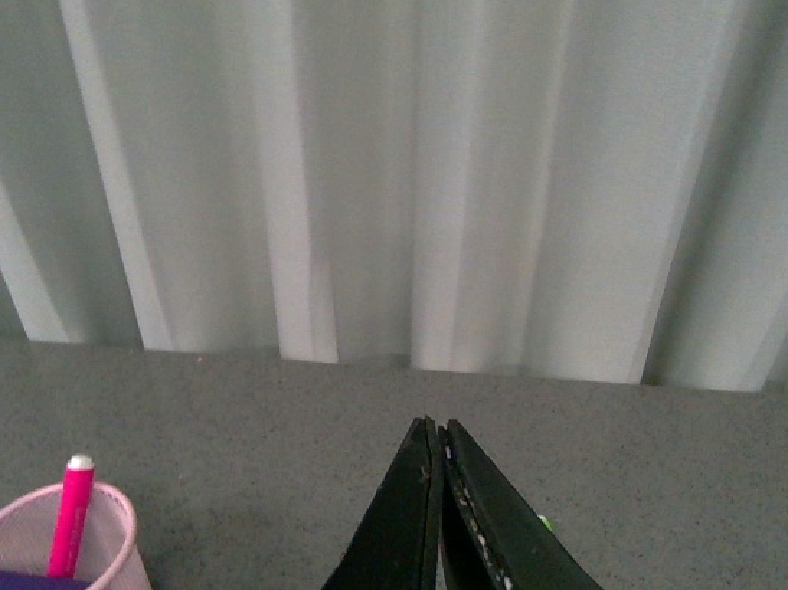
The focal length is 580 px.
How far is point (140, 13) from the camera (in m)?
0.451
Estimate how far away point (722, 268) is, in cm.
52.5
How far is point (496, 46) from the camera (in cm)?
43.5
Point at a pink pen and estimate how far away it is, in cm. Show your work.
Pixel: (78, 477)
Endpoints: (60, 577), (83, 455)
Size in pixels = √((83 − 60)² + (577 − 455)²) = 124 px
True size ≈ 6.6 cm
Depth = focal length × true size ÷ size in pixels = 580 × 6.6 ÷ 124 = 30.9 cm
